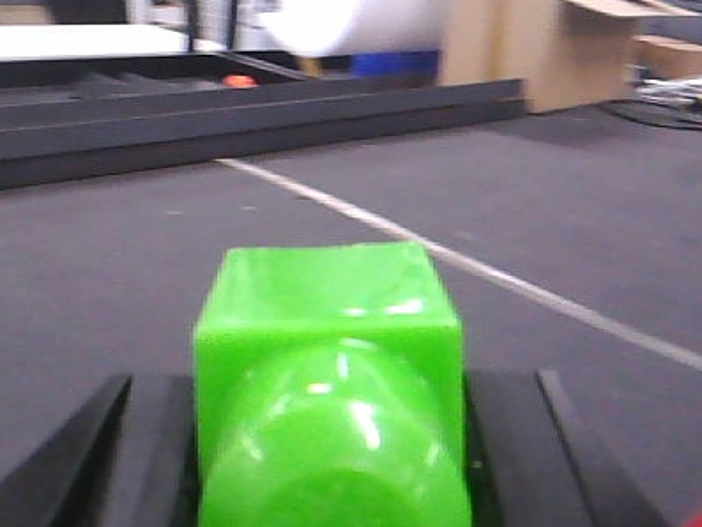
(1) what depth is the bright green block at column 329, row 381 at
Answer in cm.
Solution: About 10.0 centimetres from the camera.
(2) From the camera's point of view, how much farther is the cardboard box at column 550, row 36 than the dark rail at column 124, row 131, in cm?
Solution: The cardboard box at column 550, row 36 is 55.2 centimetres farther back.
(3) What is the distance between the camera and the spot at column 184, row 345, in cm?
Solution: 73.7 centimetres or so.
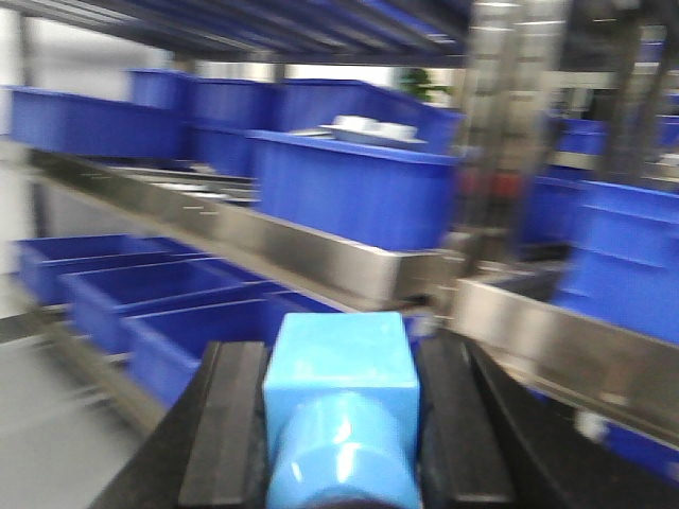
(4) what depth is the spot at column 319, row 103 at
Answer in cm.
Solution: About 148.3 centimetres from the camera.
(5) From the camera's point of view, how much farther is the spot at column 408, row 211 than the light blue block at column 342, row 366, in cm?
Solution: The spot at column 408, row 211 is 66.8 centimetres farther back.
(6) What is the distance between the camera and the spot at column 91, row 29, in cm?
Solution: 195.1 centimetres or so.
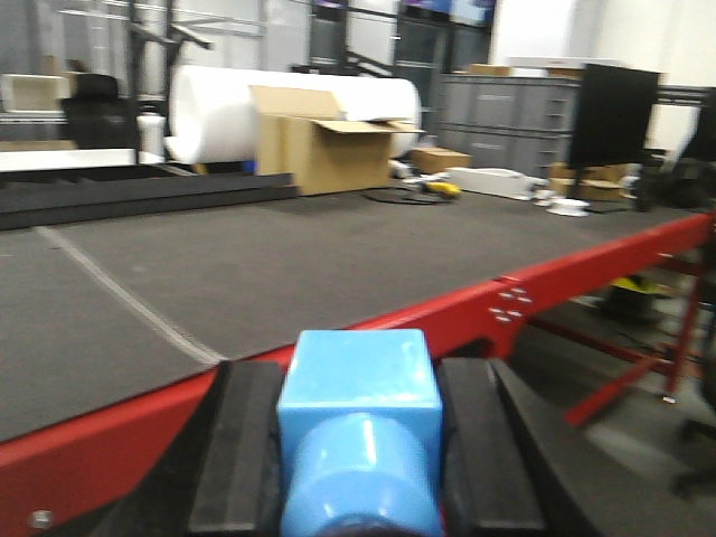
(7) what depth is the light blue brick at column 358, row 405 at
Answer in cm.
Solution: About 10.0 centimetres from the camera.
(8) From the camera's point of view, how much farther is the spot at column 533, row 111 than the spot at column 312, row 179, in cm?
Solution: The spot at column 533, row 111 is 54.7 centimetres farther back.
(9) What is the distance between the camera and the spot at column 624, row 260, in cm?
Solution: 145.6 centimetres or so.
